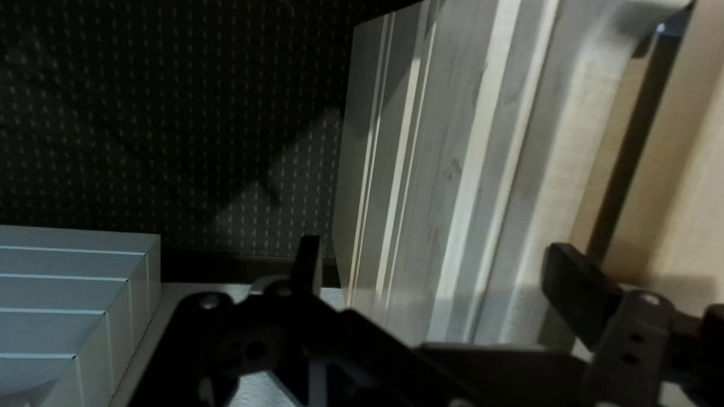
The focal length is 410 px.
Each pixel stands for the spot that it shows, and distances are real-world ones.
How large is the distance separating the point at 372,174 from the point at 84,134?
0.627 metres

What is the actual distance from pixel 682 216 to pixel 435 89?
182 millimetres

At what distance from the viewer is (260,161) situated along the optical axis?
2.763 feet

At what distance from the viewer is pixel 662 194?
0.423ft

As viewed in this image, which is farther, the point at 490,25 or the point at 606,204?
the point at 490,25

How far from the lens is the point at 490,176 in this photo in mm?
195

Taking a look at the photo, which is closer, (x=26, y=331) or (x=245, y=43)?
(x=26, y=331)

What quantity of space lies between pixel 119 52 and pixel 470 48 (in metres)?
0.738

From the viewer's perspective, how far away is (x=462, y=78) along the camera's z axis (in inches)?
9.28

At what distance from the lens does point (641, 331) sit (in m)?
0.095

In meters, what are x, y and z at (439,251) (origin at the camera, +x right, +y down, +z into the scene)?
(0.047, 0.028, 0.252)

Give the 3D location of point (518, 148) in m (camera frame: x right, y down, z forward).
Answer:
(0.066, -0.024, 0.175)

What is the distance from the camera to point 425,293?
27.2 centimetres

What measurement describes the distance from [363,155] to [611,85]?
402 millimetres

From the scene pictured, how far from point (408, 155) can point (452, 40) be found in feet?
0.335

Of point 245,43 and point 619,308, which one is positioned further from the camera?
point 245,43

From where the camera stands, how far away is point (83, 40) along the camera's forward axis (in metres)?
0.730

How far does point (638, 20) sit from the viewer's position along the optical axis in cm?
13.2

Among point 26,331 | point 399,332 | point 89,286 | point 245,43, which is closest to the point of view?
point 399,332

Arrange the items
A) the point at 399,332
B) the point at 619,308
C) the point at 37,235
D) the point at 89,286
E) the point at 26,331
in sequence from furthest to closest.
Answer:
1. the point at 37,235
2. the point at 89,286
3. the point at 26,331
4. the point at 399,332
5. the point at 619,308

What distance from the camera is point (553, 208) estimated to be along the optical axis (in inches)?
6.25

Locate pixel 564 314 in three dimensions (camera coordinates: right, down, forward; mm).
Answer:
(72, 39, 147)

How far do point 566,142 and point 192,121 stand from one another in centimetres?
77.5
